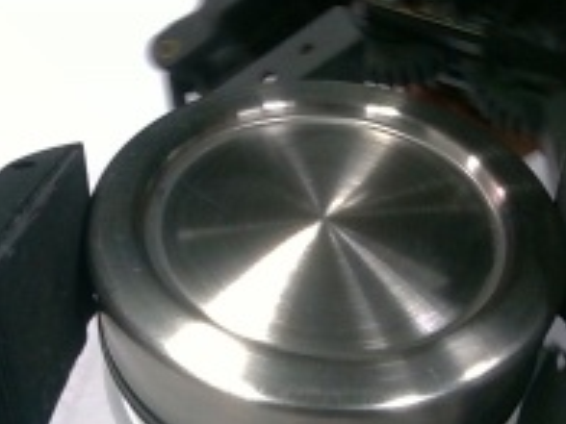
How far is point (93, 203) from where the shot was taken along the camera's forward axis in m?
0.100

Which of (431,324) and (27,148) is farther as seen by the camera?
(27,148)

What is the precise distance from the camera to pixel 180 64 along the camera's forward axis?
0.158 m

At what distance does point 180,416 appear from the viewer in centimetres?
8.7

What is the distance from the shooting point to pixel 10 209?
0.083 metres

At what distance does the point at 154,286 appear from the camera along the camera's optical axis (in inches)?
3.47

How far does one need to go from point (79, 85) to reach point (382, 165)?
0.292 metres

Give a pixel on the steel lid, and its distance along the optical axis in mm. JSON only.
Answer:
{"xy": [324, 278], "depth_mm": 90}

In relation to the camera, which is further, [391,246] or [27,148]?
[27,148]

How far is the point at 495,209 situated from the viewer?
100mm

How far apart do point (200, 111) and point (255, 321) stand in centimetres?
4.6

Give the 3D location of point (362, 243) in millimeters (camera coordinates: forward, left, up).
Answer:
(95, -12, -5)

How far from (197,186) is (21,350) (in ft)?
0.124

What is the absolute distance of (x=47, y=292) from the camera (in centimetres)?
8.7

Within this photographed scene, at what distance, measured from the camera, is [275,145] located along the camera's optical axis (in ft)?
0.356

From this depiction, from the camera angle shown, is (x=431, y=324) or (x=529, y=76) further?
(x=529, y=76)

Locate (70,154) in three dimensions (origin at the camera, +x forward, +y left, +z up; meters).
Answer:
(0.099, 0.033, 0.009)
